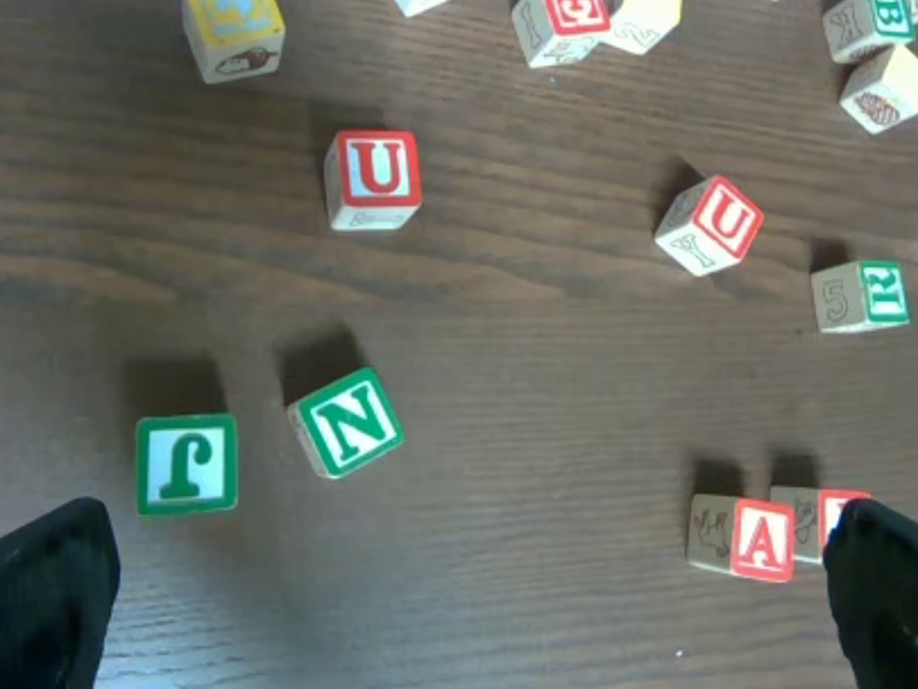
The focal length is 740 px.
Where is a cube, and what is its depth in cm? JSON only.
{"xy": [230, 7], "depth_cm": 26.9}
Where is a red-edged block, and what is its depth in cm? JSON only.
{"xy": [765, 520], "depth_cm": 30.0}
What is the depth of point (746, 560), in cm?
29.5
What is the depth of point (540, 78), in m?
0.345
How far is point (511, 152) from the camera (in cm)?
33.2
